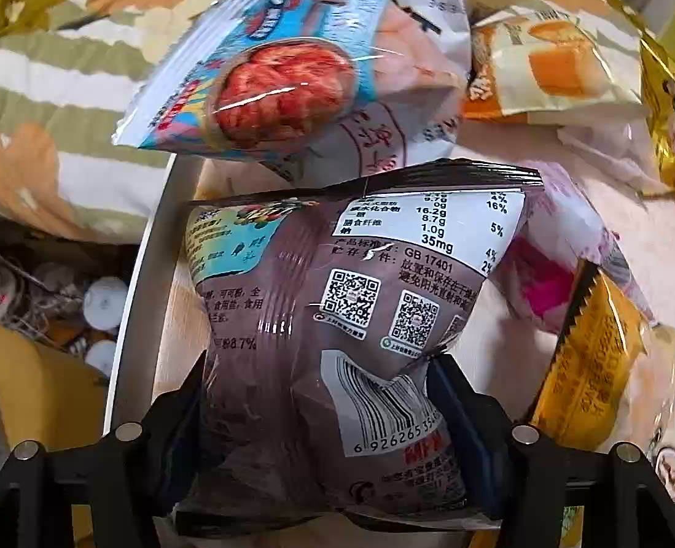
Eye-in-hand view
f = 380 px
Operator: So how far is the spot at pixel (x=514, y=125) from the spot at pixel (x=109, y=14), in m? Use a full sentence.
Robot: Taking depth into account, the spot at pixel (x=514, y=125) and the spot at pixel (x=109, y=14) are 0.761m apart.
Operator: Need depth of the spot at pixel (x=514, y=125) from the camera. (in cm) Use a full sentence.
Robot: The z-distance from the camera to the spot at pixel (x=514, y=125) is 20.2cm.
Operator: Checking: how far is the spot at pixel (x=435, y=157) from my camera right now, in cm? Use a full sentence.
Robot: In this image, the depth of the spot at pixel (x=435, y=157) is roughly 11.5cm.
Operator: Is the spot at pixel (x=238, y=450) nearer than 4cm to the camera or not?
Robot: no
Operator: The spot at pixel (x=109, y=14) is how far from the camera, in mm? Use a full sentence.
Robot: The spot at pixel (x=109, y=14) appears at a camera distance of 509mm.
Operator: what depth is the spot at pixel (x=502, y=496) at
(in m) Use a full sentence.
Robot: Relative to the camera, the spot at pixel (x=502, y=496) sits at a depth of 0.062m.
